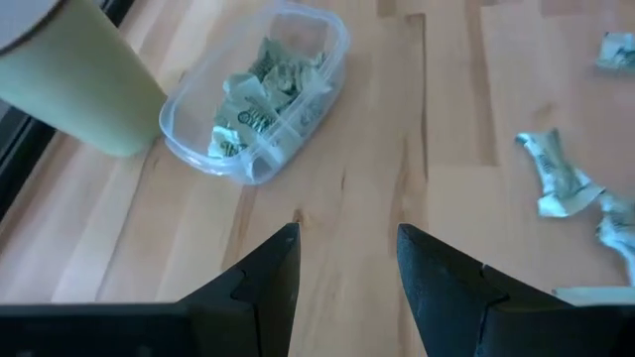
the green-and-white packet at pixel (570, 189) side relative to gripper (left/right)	Right
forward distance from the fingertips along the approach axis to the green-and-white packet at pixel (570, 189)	6.9 cm
